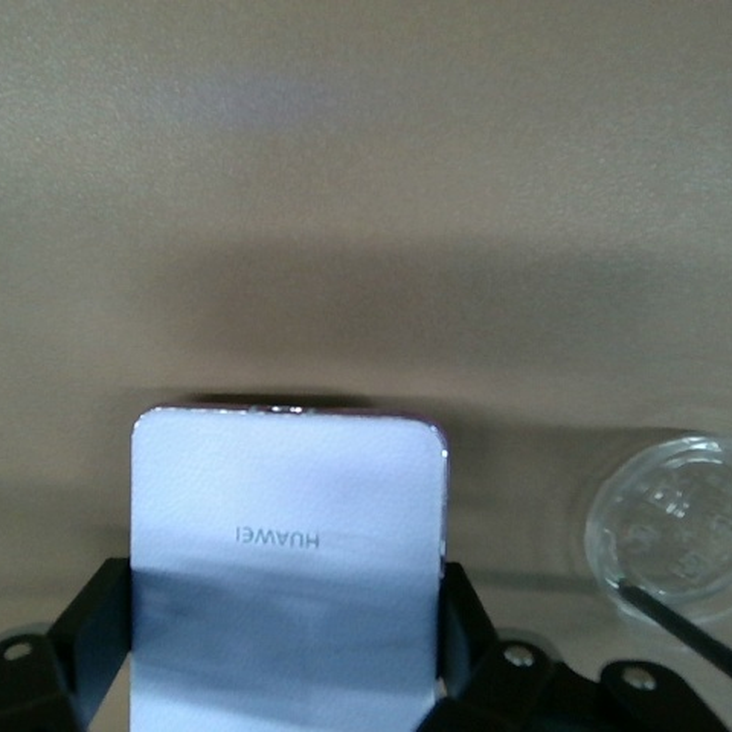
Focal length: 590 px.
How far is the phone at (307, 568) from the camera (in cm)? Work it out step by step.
True size ≈ 7.3 cm
Edge pixels: (131, 567), (441, 569)
Apparent size = sqrt((441 - 131)^2 + (569 - 567)^2) = 310 px
Depth = focal length * true size / apparent size = 590 * 7.3 / 310 = 13.9 cm
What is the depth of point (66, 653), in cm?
11.5
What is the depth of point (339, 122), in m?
0.144
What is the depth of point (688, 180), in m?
0.151
